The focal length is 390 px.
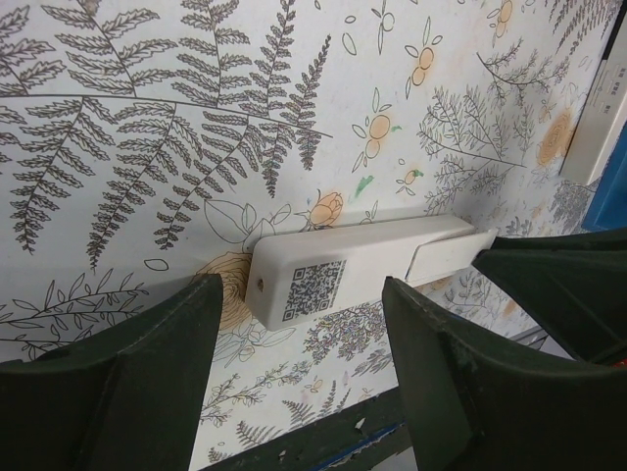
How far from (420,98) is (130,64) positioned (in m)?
0.129

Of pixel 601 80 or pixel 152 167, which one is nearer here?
pixel 152 167

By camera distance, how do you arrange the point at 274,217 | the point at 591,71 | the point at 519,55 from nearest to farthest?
1. the point at 274,217
2. the point at 519,55
3. the point at 591,71

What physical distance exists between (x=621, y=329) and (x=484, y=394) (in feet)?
0.636

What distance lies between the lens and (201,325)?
0.120 metres

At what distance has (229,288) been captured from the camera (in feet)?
0.521

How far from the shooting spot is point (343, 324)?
0.755 feet

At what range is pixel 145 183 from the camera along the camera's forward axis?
11.8cm

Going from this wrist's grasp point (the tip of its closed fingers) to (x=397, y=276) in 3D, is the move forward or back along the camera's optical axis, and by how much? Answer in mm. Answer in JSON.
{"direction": "forward", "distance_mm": 48}

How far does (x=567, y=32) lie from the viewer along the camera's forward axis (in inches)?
9.40

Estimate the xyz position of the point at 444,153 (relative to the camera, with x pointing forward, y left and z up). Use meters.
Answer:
(0.214, -0.077, 0.048)

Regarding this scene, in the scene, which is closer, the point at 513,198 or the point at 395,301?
the point at 395,301

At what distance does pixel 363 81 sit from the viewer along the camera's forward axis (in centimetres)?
15.4

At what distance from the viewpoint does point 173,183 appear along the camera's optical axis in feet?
0.406

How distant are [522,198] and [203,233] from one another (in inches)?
11.24

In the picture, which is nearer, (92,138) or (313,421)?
(92,138)

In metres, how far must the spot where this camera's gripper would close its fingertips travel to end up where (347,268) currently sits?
0.027

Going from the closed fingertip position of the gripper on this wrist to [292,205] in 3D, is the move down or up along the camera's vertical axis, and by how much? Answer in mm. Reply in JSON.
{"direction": "up", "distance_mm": 32}

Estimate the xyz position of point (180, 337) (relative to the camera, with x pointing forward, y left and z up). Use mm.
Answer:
(101, 33, -26)

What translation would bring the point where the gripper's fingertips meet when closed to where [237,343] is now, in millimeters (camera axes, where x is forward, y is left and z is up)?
(29, 30, -31)

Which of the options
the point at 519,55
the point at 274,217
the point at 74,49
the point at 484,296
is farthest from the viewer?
the point at 484,296

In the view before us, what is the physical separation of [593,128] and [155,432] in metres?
0.376

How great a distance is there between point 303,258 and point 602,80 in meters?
0.302

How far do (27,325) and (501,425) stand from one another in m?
0.128

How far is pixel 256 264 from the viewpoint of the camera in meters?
0.151

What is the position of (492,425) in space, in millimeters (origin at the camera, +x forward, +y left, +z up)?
(63, -31, -31)

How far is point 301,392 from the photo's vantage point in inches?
9.28
